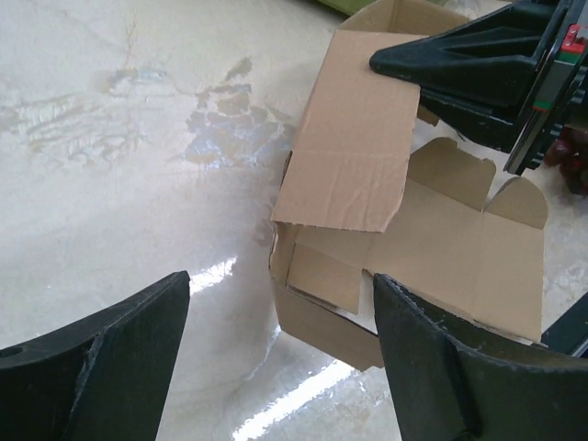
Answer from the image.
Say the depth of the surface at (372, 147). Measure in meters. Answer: Roughly 0.169 meters
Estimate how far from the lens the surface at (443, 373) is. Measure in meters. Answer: Roughly 0.079 meters
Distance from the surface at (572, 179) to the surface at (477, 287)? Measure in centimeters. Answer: Roughly 19.8 centimeters
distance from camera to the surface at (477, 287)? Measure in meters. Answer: Roughly 0.285 meters
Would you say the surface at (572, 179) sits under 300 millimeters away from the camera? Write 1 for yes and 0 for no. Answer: 0
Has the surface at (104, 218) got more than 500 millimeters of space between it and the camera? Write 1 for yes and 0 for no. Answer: 0
